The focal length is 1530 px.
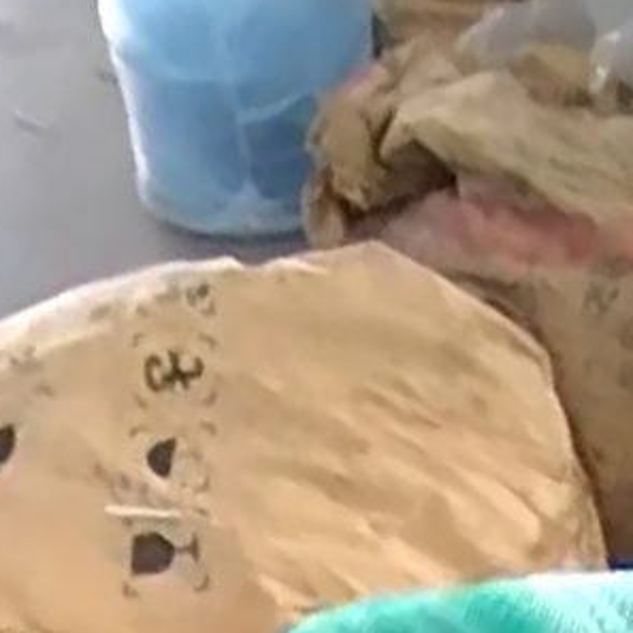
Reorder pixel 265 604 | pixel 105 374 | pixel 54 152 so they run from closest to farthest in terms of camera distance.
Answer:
pixel 265 604, pixel 105 374, pixel 54 152

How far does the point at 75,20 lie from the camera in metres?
2.065

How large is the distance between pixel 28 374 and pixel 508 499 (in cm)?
32.4

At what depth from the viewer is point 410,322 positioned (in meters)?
1.001

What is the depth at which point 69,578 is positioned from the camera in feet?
3.057

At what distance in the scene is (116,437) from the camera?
98.7 centimetres

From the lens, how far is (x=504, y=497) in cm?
96.7

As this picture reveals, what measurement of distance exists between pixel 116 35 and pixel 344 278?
2.200 feet

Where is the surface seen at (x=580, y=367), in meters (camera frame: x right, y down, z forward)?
(0.182, 0.035, 1.044)

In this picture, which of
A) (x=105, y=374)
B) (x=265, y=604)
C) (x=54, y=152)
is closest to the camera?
(x=265, y=604)

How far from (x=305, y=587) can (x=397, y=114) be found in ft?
1.506

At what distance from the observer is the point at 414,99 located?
1208mm

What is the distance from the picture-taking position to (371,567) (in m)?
0.922

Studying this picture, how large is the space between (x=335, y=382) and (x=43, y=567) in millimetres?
214

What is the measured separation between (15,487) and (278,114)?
0.649 m

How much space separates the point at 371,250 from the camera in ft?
3.327

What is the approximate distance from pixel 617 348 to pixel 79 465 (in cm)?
36.7

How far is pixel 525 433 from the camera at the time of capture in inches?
39.01

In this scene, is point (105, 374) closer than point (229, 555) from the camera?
No

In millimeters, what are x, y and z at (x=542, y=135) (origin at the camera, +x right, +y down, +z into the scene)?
(167, -134, 1123)

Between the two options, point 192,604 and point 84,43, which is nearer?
point 192,604

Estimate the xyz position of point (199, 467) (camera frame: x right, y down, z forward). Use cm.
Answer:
(-7.3, 9.5, 95.9)

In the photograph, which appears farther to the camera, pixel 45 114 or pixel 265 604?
pixel 45 114
